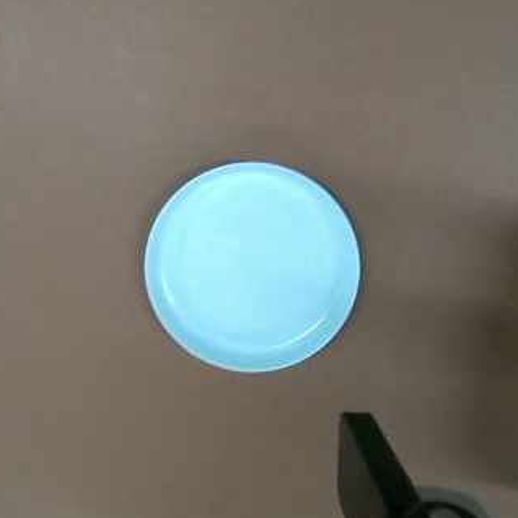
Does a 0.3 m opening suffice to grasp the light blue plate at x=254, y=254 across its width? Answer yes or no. Yes
